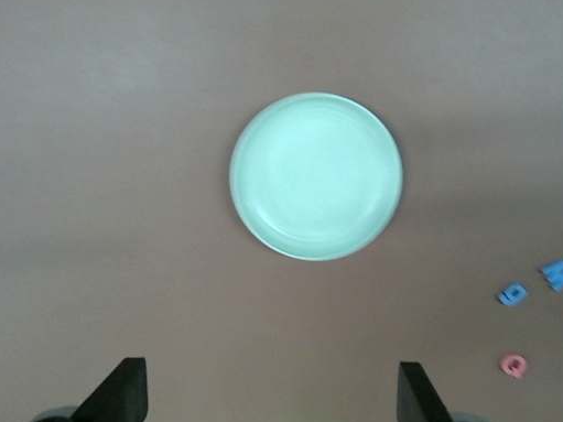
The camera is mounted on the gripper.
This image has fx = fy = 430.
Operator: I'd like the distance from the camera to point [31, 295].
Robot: 57.8 centimetres
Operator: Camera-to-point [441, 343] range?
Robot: 59.0 centimetres
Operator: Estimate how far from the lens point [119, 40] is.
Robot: 49.0 centimetres
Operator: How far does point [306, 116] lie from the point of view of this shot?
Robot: 50.3 centimetres
